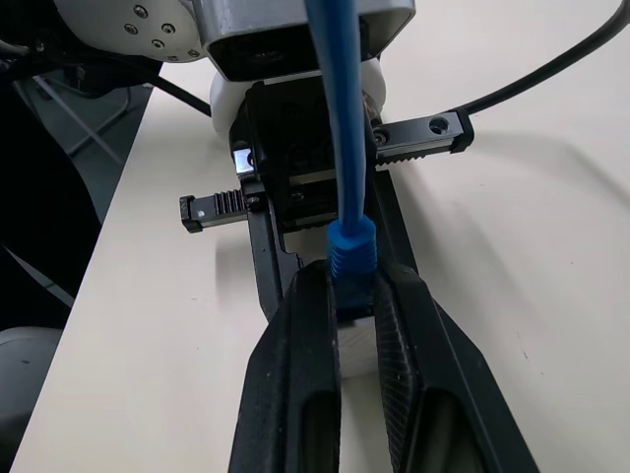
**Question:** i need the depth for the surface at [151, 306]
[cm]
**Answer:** 19.1 cm.

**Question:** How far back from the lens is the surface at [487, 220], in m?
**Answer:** 0.186 m.

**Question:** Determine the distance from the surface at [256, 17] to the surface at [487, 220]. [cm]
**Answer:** 14.9 cm.

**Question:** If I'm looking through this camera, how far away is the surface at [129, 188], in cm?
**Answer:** 24.9 cm.

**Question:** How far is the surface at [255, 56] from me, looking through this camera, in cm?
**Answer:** 9.3 cm.

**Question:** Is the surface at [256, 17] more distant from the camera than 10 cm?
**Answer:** No.

